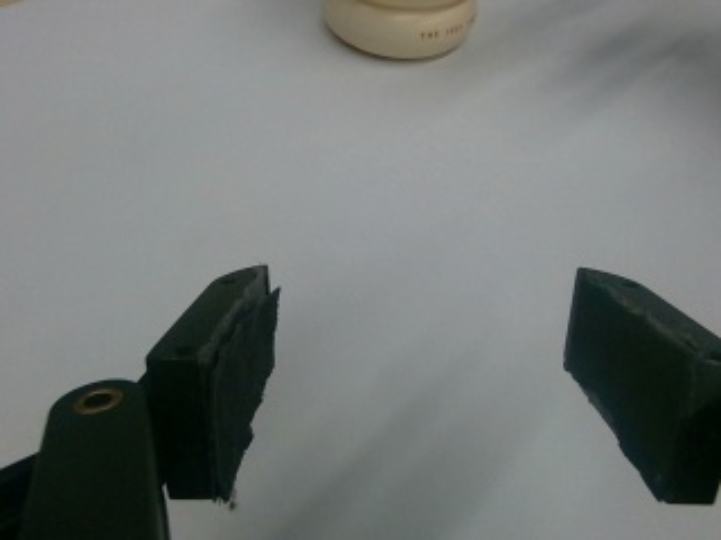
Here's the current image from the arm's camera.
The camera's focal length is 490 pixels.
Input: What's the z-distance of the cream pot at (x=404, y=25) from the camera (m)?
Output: 0.289m
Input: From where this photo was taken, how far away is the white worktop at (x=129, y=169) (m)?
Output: 0.247m
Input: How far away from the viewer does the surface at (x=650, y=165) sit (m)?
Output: 0.273m
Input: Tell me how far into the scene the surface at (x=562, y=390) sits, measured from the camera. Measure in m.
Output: 0.192m
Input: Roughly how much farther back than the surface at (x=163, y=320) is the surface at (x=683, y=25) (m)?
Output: 0.168m
